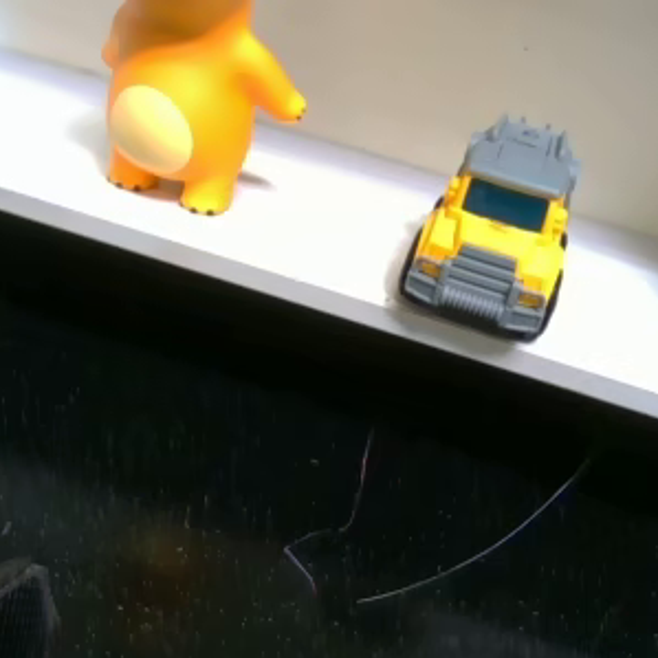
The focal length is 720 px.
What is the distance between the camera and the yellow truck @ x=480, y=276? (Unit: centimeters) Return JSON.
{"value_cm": 26.5}

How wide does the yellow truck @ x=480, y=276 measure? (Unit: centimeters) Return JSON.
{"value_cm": 5.1}

